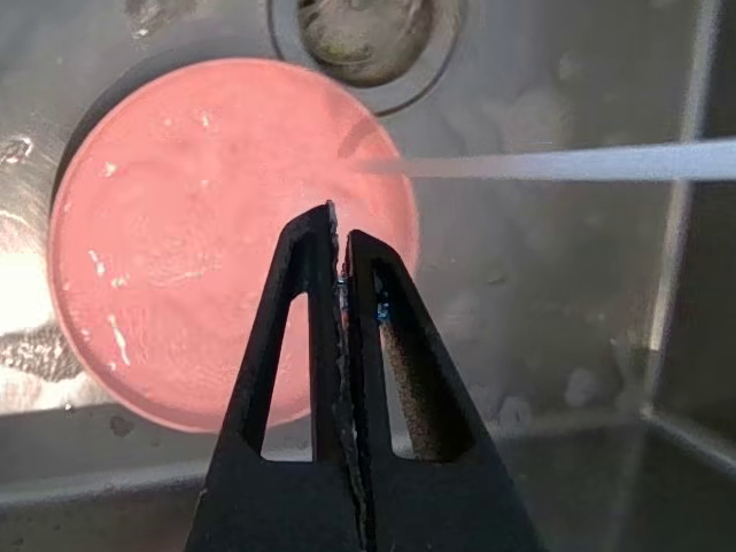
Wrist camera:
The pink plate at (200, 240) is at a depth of 38.2 centimetres.
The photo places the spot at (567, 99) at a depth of 48.6 centimetres.
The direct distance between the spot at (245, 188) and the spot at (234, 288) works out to 5.3 centimetres.
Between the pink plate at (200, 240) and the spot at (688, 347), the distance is 34.3 centimetres.
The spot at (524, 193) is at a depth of 48.6 centimetres.
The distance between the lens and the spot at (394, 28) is 43.0 centimetres.
